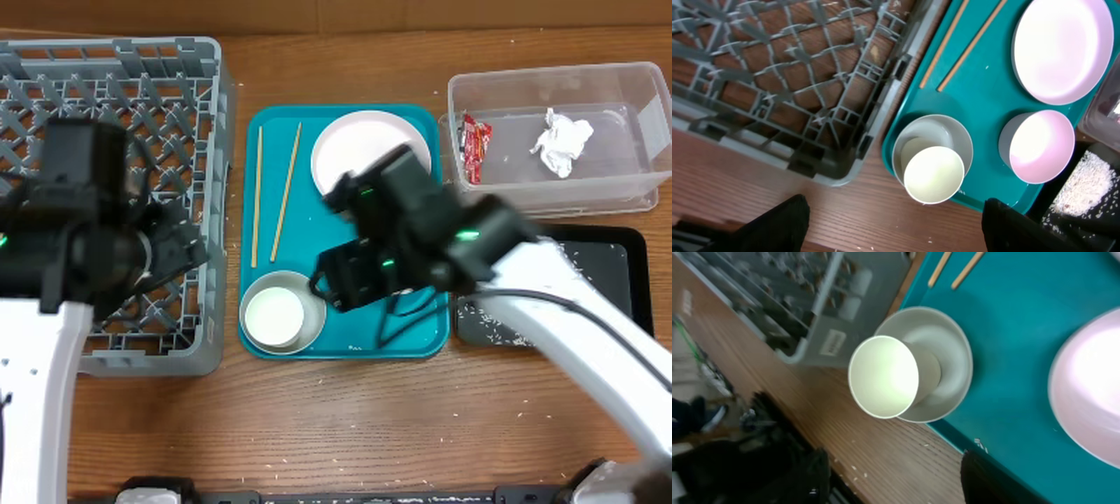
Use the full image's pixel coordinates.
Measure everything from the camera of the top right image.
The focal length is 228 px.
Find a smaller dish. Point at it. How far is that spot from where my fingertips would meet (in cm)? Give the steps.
Where the fingertips would meet: at (894, 207), depth ≈ 9.5 cm
Smaller dish: at (1040, 145), depth ≈ 39.3 cm
Ahead = object depth - fingertip depth = 39.3 - 9.5 = 29.8 cm
Right of the fingertips ≈ 25.1 cm
Down from the fingertips ≈ 0.0 cm
Straight-line distance = √(ahead² + right² + down²) = √(29.8² + 25.1² + 0.0²) = 39.0 cm
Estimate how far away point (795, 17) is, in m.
0.292
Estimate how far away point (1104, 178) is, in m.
0.449
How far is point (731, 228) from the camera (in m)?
0.333
